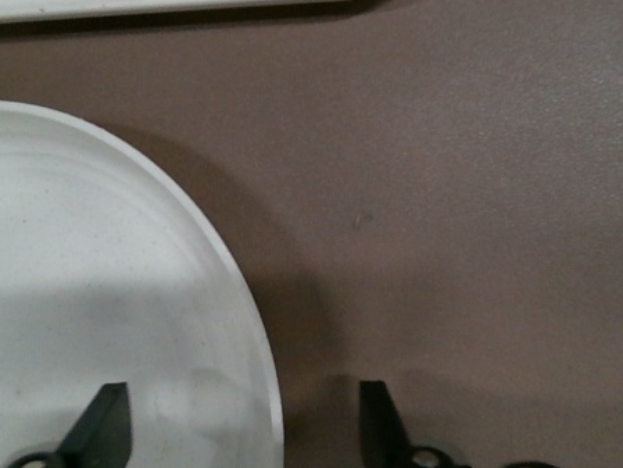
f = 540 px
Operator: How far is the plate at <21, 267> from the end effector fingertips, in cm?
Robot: About 8.6 cm
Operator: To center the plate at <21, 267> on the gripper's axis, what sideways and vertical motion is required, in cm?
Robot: Left: 7.5 cm / up: 3.8 cm
